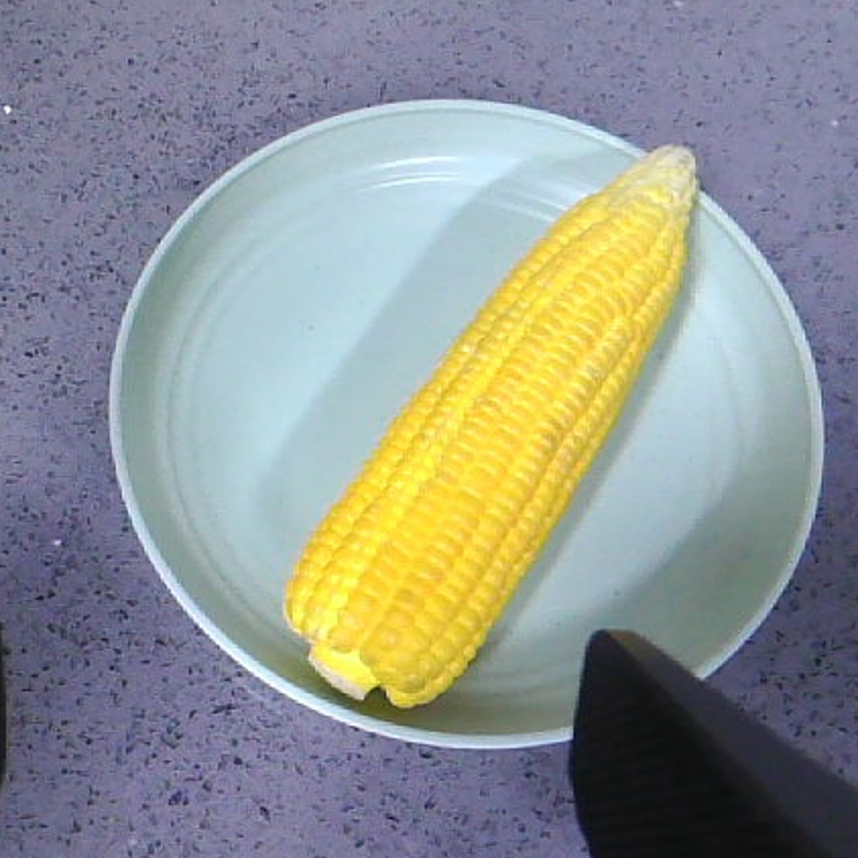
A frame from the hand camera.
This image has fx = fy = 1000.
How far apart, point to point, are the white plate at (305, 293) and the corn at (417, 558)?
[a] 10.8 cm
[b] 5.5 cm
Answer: [a]
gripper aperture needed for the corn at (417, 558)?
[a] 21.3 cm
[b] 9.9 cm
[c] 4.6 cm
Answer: [c]
